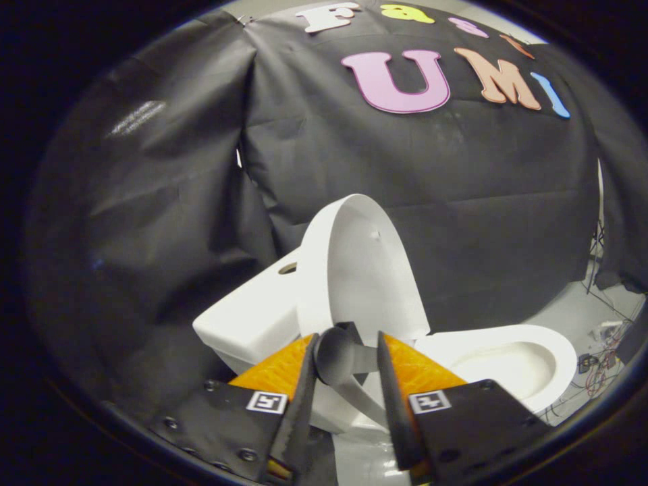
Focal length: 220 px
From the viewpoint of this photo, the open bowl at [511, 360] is 11 in away.
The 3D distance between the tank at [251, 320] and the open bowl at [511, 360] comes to 21 in.
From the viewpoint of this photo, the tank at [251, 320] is 7 in away.
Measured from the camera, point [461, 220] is 21 in away.
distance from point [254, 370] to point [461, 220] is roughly 25 in
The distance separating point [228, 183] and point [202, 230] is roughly 6 in.
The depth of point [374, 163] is 21 in.
